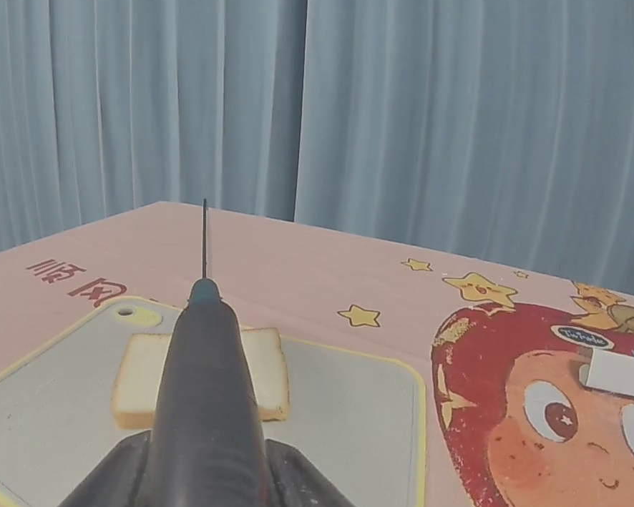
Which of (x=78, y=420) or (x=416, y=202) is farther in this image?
(x=416, y=202)

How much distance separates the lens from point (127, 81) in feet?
3.926

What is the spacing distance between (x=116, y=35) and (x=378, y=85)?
3.276ft

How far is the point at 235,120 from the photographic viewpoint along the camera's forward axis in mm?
1068

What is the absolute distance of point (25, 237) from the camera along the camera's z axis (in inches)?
66.38

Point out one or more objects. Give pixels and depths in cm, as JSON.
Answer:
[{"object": "bread", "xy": [143, 382], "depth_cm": 19.1}, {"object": "knife handle", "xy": [203, 390], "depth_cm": 7.5}]

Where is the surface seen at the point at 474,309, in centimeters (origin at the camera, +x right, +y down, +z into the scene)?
(15.6, 5.4, 36.7)

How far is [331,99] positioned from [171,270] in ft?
2.461

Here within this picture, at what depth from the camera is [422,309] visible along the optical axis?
0.355 meters

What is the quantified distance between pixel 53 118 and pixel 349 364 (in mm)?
1756

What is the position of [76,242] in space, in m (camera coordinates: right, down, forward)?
(-0.308, -0.015, 0.415)

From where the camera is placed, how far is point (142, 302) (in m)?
0.294

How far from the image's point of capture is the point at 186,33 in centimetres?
104.0

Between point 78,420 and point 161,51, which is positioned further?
point 161,51

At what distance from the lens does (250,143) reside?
1.077m

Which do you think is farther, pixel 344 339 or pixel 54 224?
pixel 54 224

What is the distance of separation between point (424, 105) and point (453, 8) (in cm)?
25.5

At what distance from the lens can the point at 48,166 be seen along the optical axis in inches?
56.90
